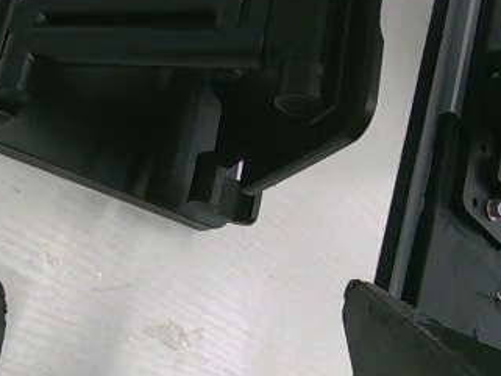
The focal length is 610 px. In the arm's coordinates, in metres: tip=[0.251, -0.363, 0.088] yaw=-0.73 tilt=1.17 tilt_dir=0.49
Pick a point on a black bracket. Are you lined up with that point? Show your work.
Black bracket: at (178, 99)
Going straight down, the gripper lands at: (37, 303)
Error right in the image: about 0.048 m
Error up in the image: about 0.079 m
Image right, in the arm's axes = (cos(yaw), sin(yaw)) = (cos(-0.73), sin(-0.73)) = (0.745, -0.667)
Image up, in the arm's axes = (-sin(yaw), cos(yaw)) = (0.667, 0.745)
Move = error right * image right + error up * image up = 0.048 * (0.745, -0.667) + 0.079 * (0.667, 0.745) = (0.088, 0.027) m
Goal = tip + move = (0.251, -0.363) + (0.088, 0.027) = (0.339, -0.336) m
Length of the move = sqrt(0.088^2 + 0.027^2) = 0.092 m
Lined up (within 0.02 m)? 0.092 >= 0.02, so no
